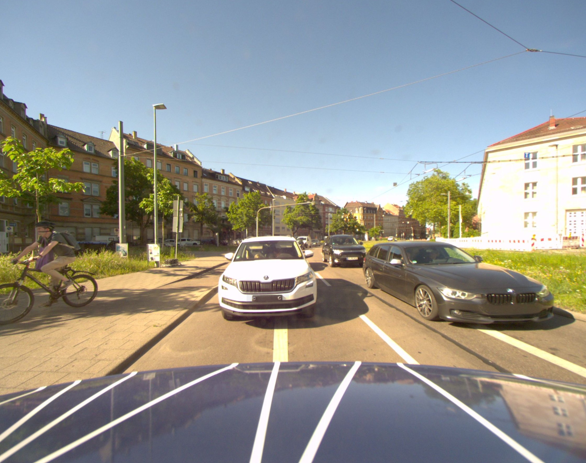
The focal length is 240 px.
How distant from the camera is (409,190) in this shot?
61.7 meters

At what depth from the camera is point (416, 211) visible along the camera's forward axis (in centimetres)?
5750

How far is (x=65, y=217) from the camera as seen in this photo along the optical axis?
34.8 meters

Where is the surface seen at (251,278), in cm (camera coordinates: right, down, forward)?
(-76, 86, 425)

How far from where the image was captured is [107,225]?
129 feet

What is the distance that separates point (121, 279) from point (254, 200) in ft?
123

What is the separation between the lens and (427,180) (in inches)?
2305

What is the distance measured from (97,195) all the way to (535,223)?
6257cm

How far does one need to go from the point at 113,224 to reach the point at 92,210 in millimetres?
3729

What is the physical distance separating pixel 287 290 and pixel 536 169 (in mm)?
39673

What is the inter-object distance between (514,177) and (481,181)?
22885 mm

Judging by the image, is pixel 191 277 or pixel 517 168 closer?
pixel 191 277

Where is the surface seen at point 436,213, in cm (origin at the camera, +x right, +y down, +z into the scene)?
(3410, -423, 6013)

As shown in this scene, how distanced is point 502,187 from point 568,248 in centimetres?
1437

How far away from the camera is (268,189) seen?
79.0m

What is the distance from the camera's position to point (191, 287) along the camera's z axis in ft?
27.2

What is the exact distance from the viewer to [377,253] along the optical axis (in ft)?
23.1

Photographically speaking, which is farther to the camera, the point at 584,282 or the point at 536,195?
the point at 536,195

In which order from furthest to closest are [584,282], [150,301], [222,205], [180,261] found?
[222,205] > [180,261] > [584,282] > [150,301]

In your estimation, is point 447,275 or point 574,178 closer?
point 447,275

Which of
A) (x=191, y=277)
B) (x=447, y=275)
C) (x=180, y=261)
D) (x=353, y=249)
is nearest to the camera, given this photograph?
(x=447, y=275)

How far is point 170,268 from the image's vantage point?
41.1 ft

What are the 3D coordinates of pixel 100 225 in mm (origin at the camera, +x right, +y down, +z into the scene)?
(-32821, -1014, 38463)
